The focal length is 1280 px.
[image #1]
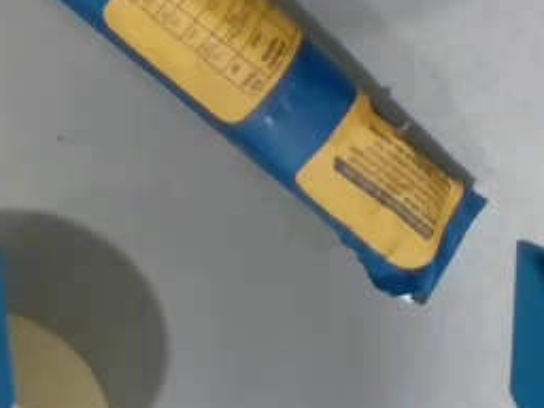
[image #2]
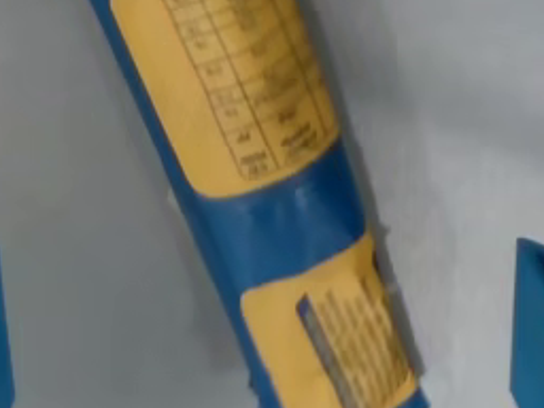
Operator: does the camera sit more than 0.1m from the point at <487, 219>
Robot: Yes.
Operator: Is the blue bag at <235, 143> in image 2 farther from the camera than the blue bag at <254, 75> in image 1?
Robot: No.
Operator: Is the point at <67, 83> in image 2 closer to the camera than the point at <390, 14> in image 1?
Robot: Yes.
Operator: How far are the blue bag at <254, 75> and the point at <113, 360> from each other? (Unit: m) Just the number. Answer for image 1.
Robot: 0.117
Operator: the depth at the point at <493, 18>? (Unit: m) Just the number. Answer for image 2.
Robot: 0.277
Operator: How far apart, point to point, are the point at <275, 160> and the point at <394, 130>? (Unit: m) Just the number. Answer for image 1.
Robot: 0.035
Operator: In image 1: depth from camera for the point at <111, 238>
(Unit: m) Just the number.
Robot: 0.398
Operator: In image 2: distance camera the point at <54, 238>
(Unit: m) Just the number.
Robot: 0.295
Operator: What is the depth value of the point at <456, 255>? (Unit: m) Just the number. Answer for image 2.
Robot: 0.299
